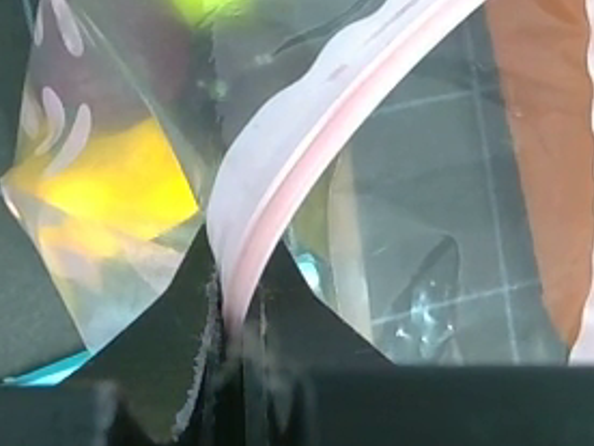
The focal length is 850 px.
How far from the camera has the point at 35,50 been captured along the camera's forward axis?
384 mm

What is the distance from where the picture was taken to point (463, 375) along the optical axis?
0.036 metres

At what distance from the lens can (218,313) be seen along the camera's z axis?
0.104m

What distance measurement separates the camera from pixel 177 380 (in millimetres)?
82

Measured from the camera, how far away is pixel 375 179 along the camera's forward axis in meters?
0.277

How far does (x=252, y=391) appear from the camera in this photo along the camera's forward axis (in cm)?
8.4

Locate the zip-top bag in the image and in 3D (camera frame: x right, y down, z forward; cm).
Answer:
(431, 110), at (4.3, -3.6, 27.3)

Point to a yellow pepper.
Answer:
[108, 182]

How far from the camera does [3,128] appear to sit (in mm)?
394

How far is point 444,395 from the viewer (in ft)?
0.116

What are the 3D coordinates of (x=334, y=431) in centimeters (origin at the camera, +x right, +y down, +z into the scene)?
(0.1, 0.8, 3.5)
